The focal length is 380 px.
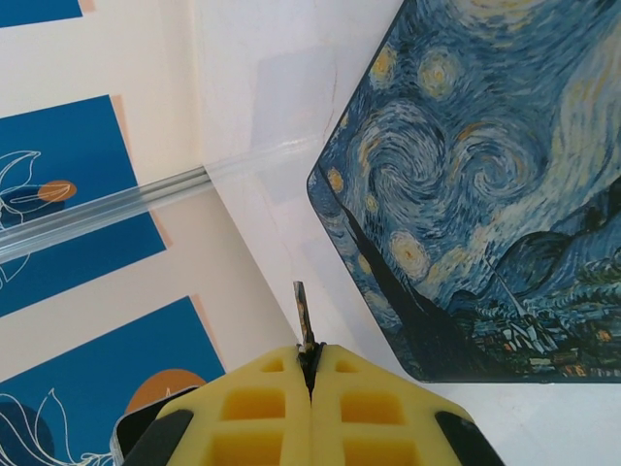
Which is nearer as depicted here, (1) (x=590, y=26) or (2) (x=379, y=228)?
(1) (x=590, y=26)

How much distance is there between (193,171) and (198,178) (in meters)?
0.018

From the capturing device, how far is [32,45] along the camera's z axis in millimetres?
453

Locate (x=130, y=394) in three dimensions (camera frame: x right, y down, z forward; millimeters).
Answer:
(-301, 277, 641)

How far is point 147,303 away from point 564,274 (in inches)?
28.51

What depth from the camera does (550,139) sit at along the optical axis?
9.6 cm

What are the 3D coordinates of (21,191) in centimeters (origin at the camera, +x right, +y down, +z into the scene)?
(-48.1, -6.7, 63.4)

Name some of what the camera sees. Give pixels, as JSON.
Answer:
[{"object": "key", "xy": [305, 315]}]

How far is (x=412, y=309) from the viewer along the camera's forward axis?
7.07 inches

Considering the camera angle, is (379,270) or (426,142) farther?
(379,270)

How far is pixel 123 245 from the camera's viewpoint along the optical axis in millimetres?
754

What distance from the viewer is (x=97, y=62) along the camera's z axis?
51.1 cm

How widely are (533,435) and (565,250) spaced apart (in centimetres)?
21.3

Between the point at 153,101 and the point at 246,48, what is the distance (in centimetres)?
28.4

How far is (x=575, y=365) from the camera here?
0.375 feet

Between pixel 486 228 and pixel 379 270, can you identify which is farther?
pixel 379 270

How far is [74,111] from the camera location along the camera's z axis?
21.86 inches

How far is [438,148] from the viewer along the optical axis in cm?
12.9
